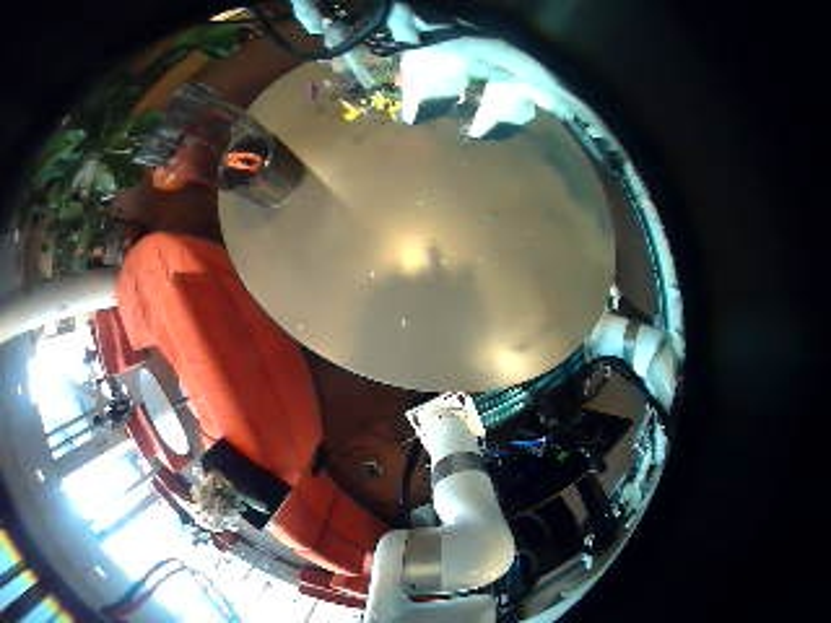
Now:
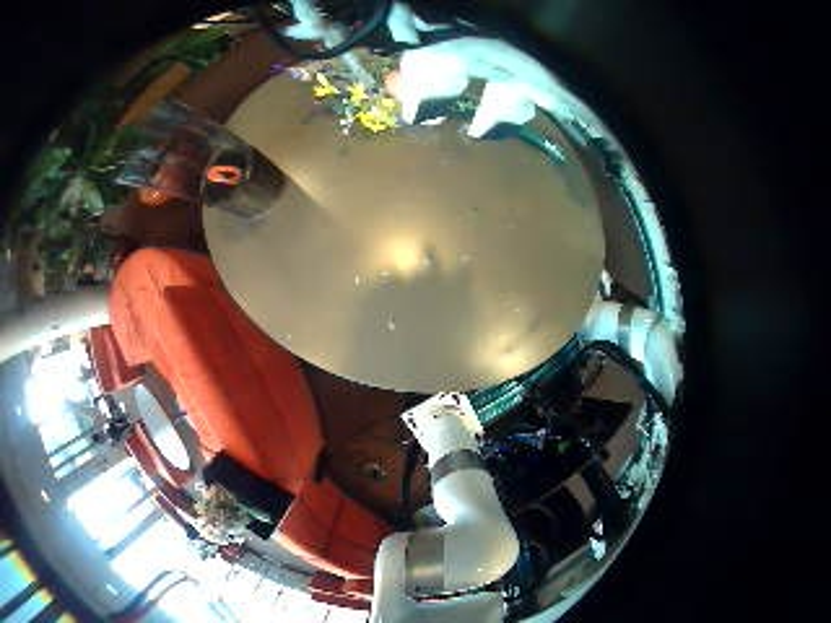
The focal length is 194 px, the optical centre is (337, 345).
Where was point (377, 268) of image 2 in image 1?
[390, 264]
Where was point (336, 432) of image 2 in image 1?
[336, 427]
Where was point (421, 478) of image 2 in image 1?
[422, 478]
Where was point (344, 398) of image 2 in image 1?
[346, 394]
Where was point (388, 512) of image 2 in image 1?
[383, 510]
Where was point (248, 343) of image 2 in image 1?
[254, 333]
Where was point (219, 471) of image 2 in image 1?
[218, 458]
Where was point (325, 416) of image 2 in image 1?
[327, 411]
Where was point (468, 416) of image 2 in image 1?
[472, 418]
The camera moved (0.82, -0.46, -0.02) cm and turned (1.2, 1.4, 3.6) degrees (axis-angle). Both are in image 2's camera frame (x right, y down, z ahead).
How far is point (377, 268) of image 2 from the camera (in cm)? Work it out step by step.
Same point in image 1: (390, 264)
Lens distortion: small
Corrected for the turn = (390, 264) rotated by (-1.2, -1.4, -3.6) degrees = (380, 266)
Parallax in x = 380 - 377 = 3 px, too small to triangulate
Depth by eye ≈ 27.5 cm
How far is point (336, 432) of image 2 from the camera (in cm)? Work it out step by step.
Same point in image 1: (336, 427)
Lens distortion: small
Corrected for the turn = (336, 427) rotated by (-1.2, -1.4, -3.6) degrees = (337, 432)
Parallax in x = 337 - 336 = 1 px, too small to triangulate
Depth by eye ≈ 124.7 cm
